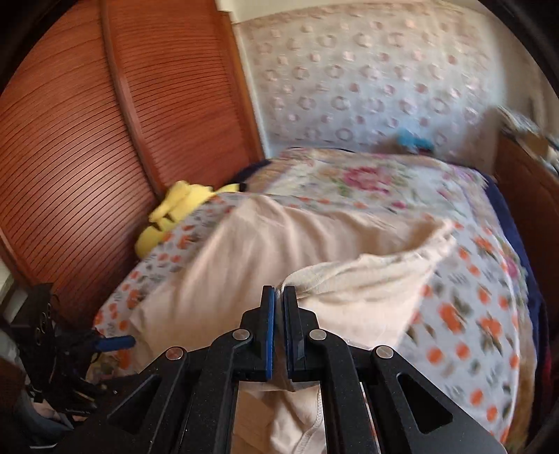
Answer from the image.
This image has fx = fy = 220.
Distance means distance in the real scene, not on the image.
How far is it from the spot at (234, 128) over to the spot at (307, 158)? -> 18.6 inches
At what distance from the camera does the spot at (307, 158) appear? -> 49.1 inches
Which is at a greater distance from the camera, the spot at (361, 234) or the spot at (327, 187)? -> the spot at (327, 187)
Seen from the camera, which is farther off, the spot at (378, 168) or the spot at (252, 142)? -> the spot at (252, 142)
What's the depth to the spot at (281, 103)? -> 73.0 inches
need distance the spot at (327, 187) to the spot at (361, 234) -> 29.8 inches
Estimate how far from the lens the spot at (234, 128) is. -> 45.0 inches
